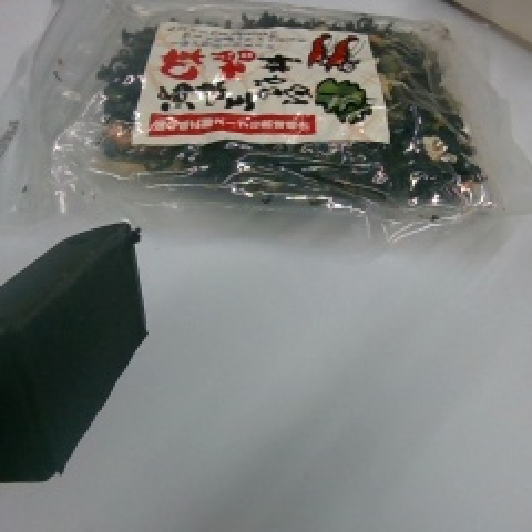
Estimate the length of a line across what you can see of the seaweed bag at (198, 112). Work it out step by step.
Physical size ≈ 25.4 cm
Edges: (27, 101), (509, 133)
Size in pixels = √((509 - 27)² + (133 - 101)²) = 483 px
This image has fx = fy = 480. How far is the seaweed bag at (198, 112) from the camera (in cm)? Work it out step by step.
Depth = focal length · physical size / size in pixels = 480 · 25.4 / 483 = 25.2 cm
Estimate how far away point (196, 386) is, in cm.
17.9
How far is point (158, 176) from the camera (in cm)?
21.2
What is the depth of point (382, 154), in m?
0.223
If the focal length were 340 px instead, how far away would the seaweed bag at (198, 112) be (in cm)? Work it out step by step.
Depth = focal length · physical size / size in pixels = 340 · 25.4 / 483 = 17.9 cm
